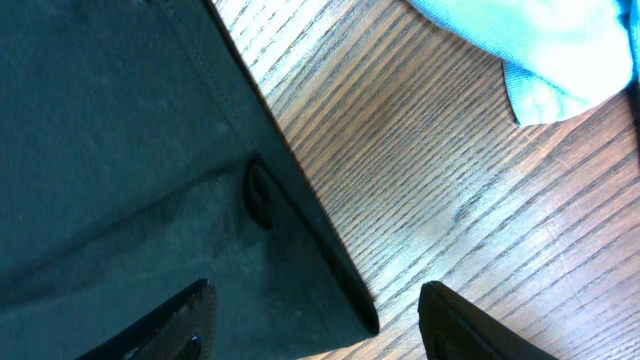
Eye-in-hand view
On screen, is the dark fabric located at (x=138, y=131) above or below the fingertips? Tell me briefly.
The dark fabric located at (x=138, y=131) appears above the fingertips in the frame.
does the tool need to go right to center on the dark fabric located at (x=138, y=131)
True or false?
False.
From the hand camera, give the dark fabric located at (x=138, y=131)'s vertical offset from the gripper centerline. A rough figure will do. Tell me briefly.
I'd say 29 mm up.
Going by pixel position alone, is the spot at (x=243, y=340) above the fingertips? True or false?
False.
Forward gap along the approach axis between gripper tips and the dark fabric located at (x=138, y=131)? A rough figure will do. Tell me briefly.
Around 71 mm to go.
